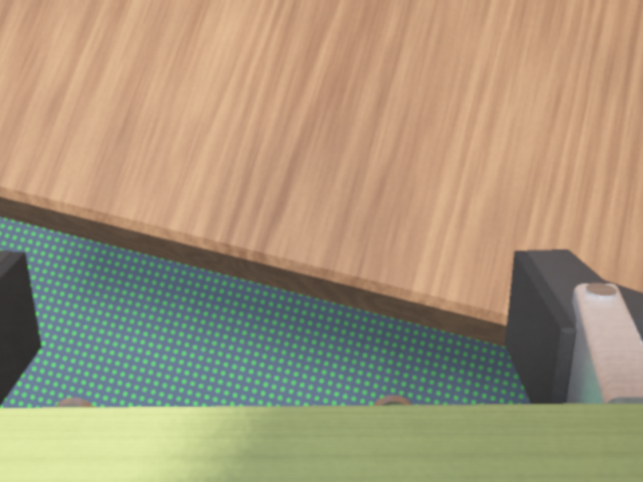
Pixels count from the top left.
What's the depth of the point at (3, 281) in this frame?
A. 12.4 centimetres
B. 7.4 centimetres
Answer:
A
Tell me the distance between the point at (485, 295) and the point at (457, 326).
A. 3.4 centimetres
B. 1.8 centimetres
Answer:
B
Give the depth of the point at (576, 169) relative to the camera.
A. 7.8 centimetres
B. 17.0 centimetres
C. 81.3 centimetres
D. 37.1 centimetres
Answer:
B
So how far away from us is the point at (457, 326) in this picture?
A. 17.8 centimetres
B. 11.4 centimetres
Answer:
A
The point at (426, 16) from the point at (176, 153), distance?
A. 7.1 centimetres
B. 30.6 centimetres
C. 14.7 centimetres
Answer:
A
Depth reading at the point at (485, 295)?
A. 16.2 centimetres
B. 4.5 centimetres
C. 8.5 centimetres
Answer:
A
Are the camera and the point at (176, 153) separated by more than 30 centimetres?
A. Yes
B. No
Answer:
B
